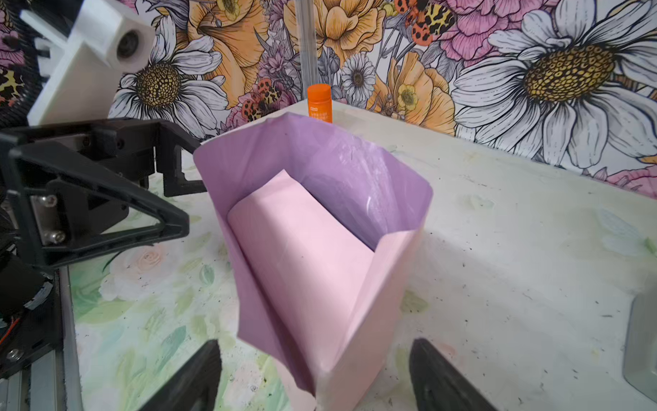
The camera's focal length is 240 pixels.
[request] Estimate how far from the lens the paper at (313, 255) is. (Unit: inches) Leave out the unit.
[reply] 6.2
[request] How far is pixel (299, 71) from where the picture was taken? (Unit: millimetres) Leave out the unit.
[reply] 820
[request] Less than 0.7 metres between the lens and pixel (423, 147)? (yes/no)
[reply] yes
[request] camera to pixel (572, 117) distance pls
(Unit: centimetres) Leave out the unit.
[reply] 44.6
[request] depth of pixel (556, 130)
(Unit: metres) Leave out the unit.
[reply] 0.467
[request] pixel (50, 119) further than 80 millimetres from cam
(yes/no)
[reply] yes
